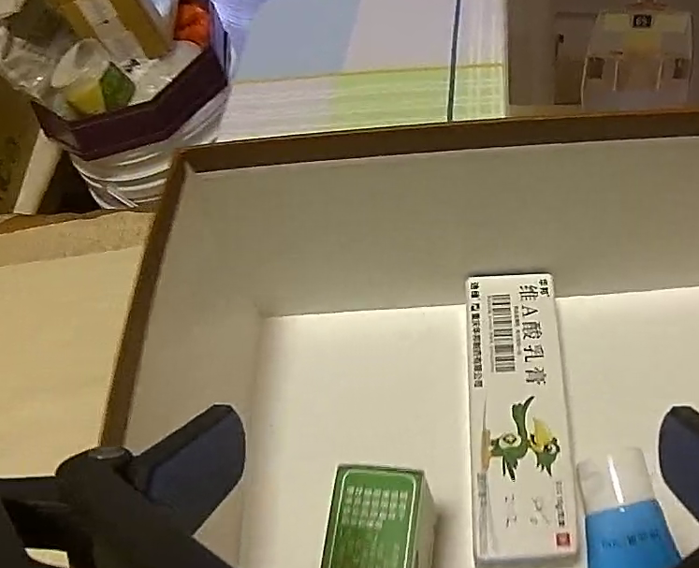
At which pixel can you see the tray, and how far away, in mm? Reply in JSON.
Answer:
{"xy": [564, 205], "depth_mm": 267}

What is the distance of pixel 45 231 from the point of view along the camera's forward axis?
84.1 centimetres

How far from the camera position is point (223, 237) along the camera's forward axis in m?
0.292

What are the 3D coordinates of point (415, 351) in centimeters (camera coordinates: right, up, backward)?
(3.0, -3.1, -32.4)

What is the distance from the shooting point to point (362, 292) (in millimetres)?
326

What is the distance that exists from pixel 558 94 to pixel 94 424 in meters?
0.543

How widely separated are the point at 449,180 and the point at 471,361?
0.252 ft

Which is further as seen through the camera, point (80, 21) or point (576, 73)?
point (80, 21)

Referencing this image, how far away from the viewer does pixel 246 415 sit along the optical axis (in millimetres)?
311

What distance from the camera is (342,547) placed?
222 millimetres

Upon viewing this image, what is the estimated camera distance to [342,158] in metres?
0.255

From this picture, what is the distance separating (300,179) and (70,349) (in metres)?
0.554

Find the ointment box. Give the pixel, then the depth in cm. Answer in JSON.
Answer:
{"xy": [521, 418], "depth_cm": 26.6}

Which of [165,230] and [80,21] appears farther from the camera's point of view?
[80,21]

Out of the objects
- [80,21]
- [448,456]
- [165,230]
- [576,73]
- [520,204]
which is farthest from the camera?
[80,21]

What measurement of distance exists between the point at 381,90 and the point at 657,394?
259mm

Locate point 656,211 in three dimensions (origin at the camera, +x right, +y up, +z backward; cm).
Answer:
(12.4, 2.9, -26.5)

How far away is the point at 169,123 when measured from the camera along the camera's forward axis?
0.899m

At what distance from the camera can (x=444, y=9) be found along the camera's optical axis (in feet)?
1.575
